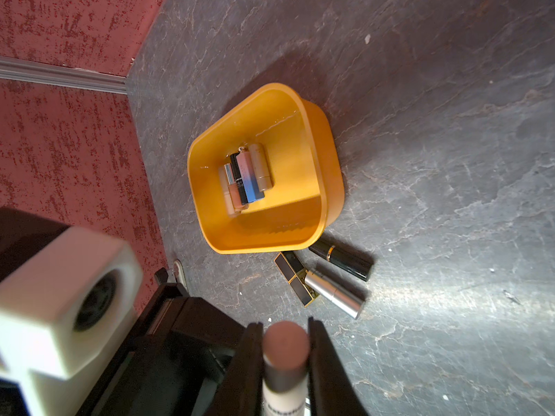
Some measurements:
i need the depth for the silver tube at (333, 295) Approximately 28.6 cm
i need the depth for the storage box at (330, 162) Approximately 24.0 cm
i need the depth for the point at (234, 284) Approximately 47.2 cm
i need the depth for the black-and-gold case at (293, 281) Approximately 32.5 cm
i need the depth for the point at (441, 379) Approximately 23.9 cm
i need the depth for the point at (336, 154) Approximately 26.0 cm
